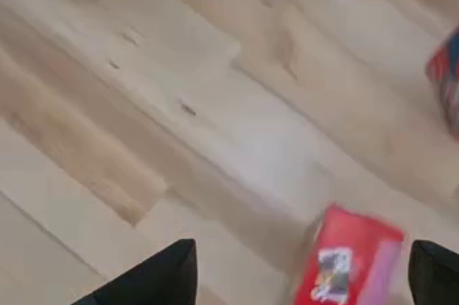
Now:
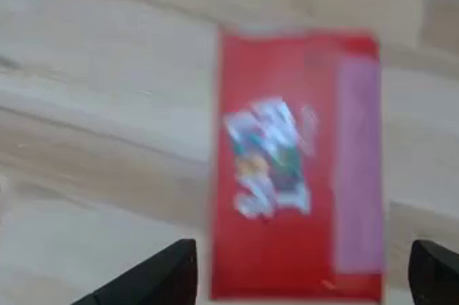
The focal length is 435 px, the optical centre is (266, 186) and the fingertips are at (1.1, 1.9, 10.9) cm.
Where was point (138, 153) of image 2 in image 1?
[246, 196]
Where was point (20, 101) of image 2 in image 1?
[189, 138]
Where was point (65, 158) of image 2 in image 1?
[202, 184]
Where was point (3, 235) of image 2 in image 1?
[149, 218]
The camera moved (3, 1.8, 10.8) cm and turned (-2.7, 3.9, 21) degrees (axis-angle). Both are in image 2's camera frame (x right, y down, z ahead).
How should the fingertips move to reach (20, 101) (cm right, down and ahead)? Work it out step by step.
Same point in image 1: (189, 138)
Lens distortion: small
With the camera's turn undone = (189, 138) rotated by (2.7, -3.9, -21) degrees = (142, 154)
Parallax in x = 142 − 20 = 122 px
Pixels from centre = 142 − 266 = -124 px
Depth = (focal length × move right − pixels from centre × move ahead) / parallax = (435 × 3 − (-124) × 10.8) / 122 = (1305 − (-1339.2)) / 122 = 2644.2 / 122 = 21.7 cm
Right of the camera = (x − centre x) × depth / focal length = (20 − 266) × 21.7 / 435 = -12.3 cm
Down from the camera = (y − centre y) × depth / focal length = (101 − 186) × 21.7 / 435 = -4.2 cm
From the fingertips = (right, down, depth) − fingertips = (-12.3, -4.2, 21.7) − (1.1, 1.9, 10.9) = (-13.4, -6.1, 10.8) cm
Would the fingertips close on that exact spot? no
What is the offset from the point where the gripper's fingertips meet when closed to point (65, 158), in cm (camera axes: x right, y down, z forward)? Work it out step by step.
Same point in image 1: (202, 184)
Lens distortion: small
With the camera's turn undone = (202, 184) rotated by (2.7, -3.9, -21) degrees = (172, 193)
Parallax in x = 172 − 65 = 107 px
Pixels from centre = 172 − 266 = -94 px
Depth = (focal length × move right − pixels from centre × move ahead) / parallax = (435 × 3 − (-94) × 10.8) / 107 = (1305 − (-1015.2)) / 107 = 2320.2 / 107 = 21.7 cm
Right of the camera = (x − centre x) × depth / focal length = (65 − 266) × 21.7 / 435 = -10.0 cm
Down from the camera = (y − centre y) × depth / focal length = (158 − 186) × 21.7 / 435 = -1.4 cm
From the fingertips = (right, down, depth) − fingertips = (-10.0, -1.4, 21.7) − (1.1, 1.9, 10.9) = (-11.1, -3.3, 10.8) cm
Would the fingertips close on that exact spot? no
